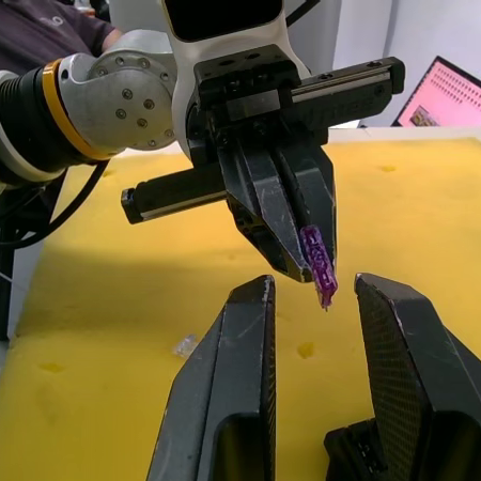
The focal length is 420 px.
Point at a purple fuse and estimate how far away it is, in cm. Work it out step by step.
Position in the image: (311, 235)
Opposite edges: (307, 227), (331, 299)
Size in pixels = √((331 - 307)² + (299 - 227)²) = 76 px
Actual size ≈ 2.0 cm
Distance from the camera = focal length × actual size / size in pixels = 420 × 2.0 / 76 = 11.1 cm
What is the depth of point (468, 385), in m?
0.064
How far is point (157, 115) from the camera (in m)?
0.231
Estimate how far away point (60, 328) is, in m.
0.266
